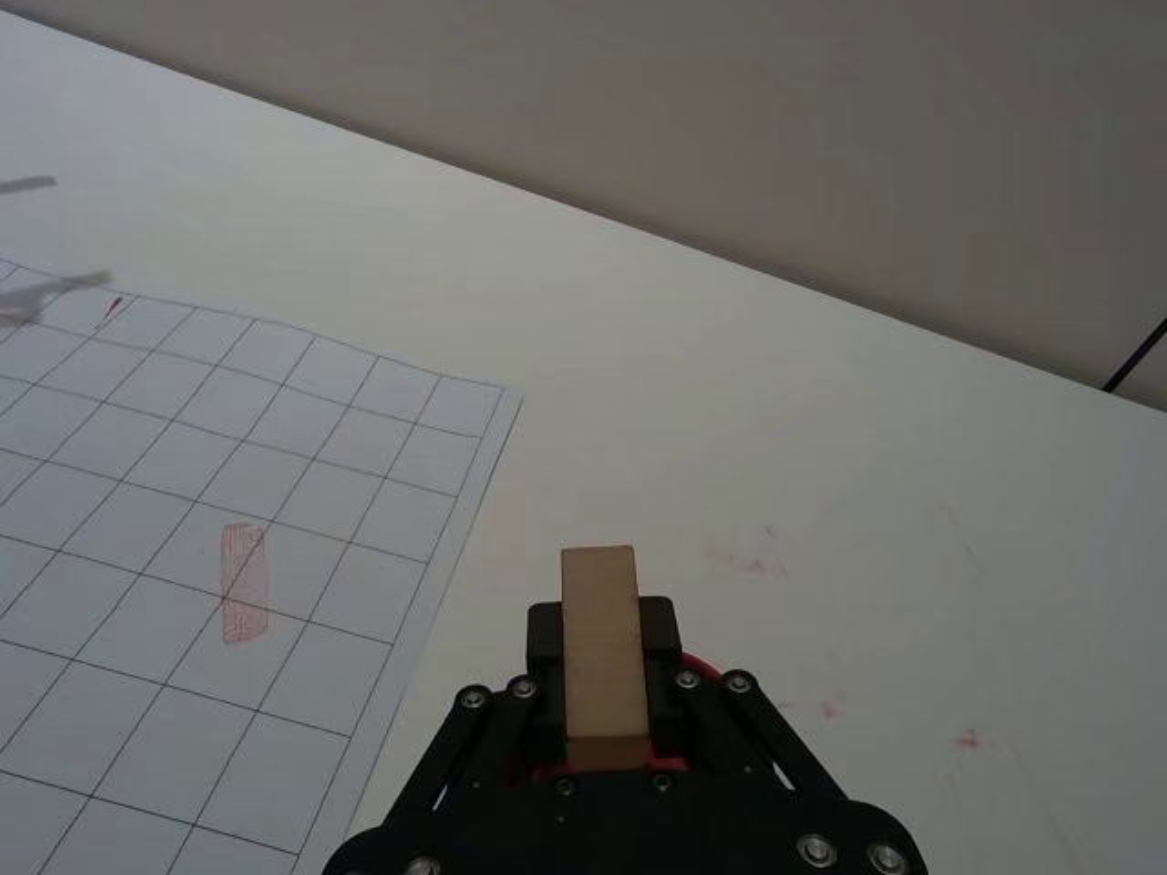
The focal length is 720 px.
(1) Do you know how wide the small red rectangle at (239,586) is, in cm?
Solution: 1.4
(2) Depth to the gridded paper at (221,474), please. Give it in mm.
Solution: 243
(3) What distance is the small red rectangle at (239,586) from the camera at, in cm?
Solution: 22.1
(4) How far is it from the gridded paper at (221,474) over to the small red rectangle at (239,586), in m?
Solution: 0.044
